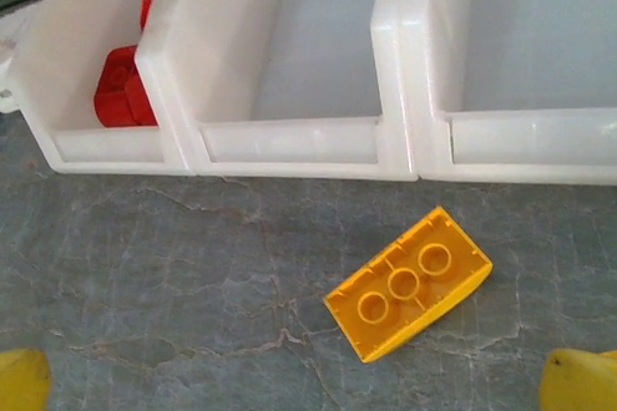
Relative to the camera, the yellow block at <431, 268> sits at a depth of 19.8 centimetres.
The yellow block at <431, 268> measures 3.4 centimetres across.
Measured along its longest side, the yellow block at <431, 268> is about 6.3 centimetres.
